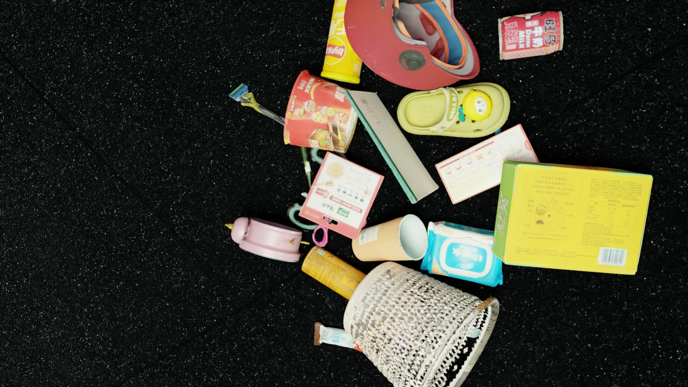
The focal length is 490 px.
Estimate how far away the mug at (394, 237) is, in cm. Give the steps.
Edge pixels: (351, 241), (427, 239)
True span parallel to the image plane ≈ 13.4 cm
Apparent span = sqrt((427 - 351)^2 + (241 - 239)^2) = 76 px
Distance = focal length * true span / apparent span = 490 * 13.4 / 76 = 86.4 cm
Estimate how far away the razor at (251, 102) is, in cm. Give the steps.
Edge pixels: (235, 89), (284, 122)
True span parallel to the image plane ≈ 11.8 cm
Apparent span = sqrt((284 - 235)^2 + (122 - 89)^2) = 59 px
Distance = focal length * true span / apparent span = 490 * 11.8 / 59 = 98.0 cm
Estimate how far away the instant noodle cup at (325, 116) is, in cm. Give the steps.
Edge pixels: (306, 70), (292, 145)
True span parallel to the image plane ≈ 13.5 cm
Apparent span = sqrt((306 - 292)^2 + (145 - 70)^2) = 76 px
Distance = focal length * true span / apparent span = 490 * 13.5 / 76 = 87.0 cm
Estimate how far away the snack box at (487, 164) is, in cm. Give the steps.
Edge pixels: (443, 185), (530, 142)
True span parallel to the image plane ≈ 16.4 cm
Apparent span = sqrt((530 - 443)^2 + (185 - 142)^2) = 97 px
Distance = focal length * true span / apparent span = 490 * 16.4 / 97 = 82.8 cm
